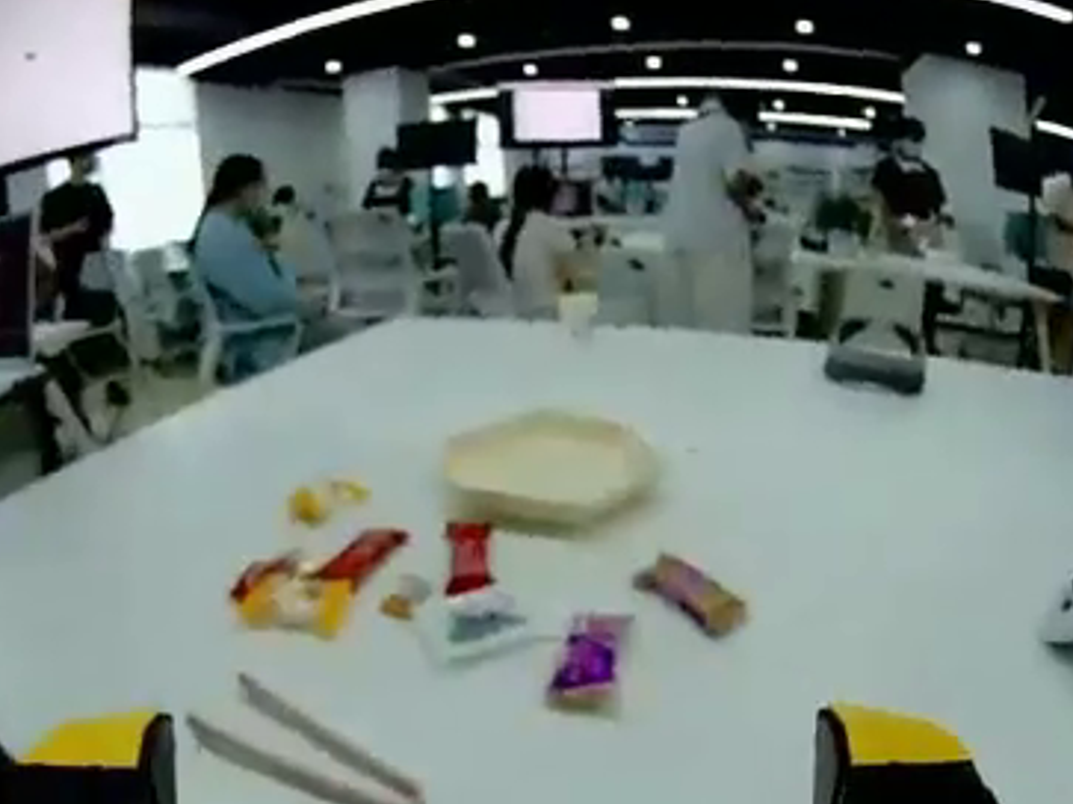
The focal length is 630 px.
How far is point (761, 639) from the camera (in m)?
0.36
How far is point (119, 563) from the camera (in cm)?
47.2
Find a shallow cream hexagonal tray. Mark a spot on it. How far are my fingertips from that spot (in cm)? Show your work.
Where the fingertips would meet: pixel (549, 683), depth ≈ 12.8 cm
Shallow cream hexagonal tray: pixel (548, 465), depth ≈ 62.0 cm
Forward = object depth - fingertip depth = 62.0 - 12.8 = 49.2 cm
Right of the fingertips ≈ 4.0 cm
Down from the fingertips ≈ -1.8 cm
Total distance = sqrt(forward^2 + right^2 + down^2) = sqrt(49.2^2 + 4.0^2 + (-1.8)^2) = 49.4 cm
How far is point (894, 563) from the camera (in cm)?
42.2
